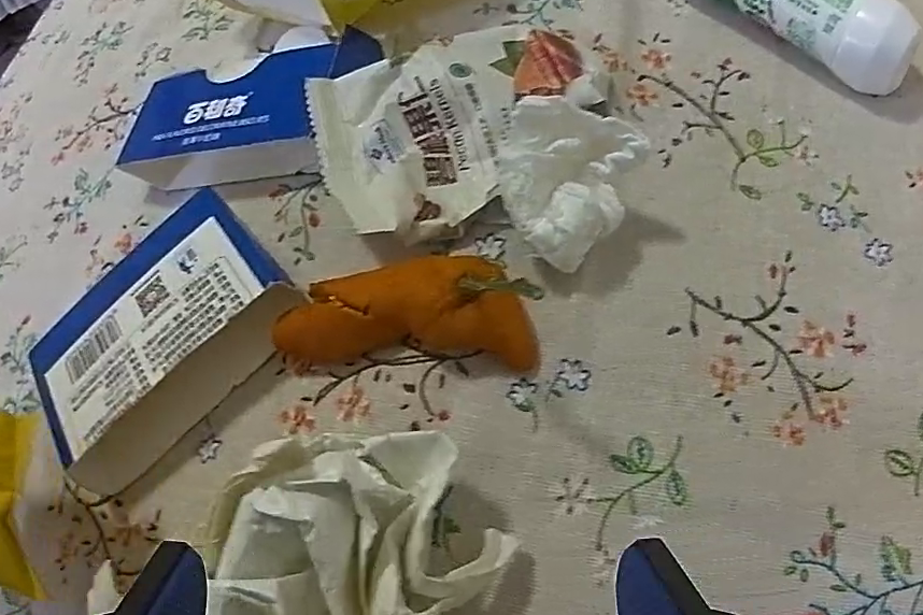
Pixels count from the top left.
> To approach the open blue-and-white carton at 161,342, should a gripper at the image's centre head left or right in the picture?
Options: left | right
left
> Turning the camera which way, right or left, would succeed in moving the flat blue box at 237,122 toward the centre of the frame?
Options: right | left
left
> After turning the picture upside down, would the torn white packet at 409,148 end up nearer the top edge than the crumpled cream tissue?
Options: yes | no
no
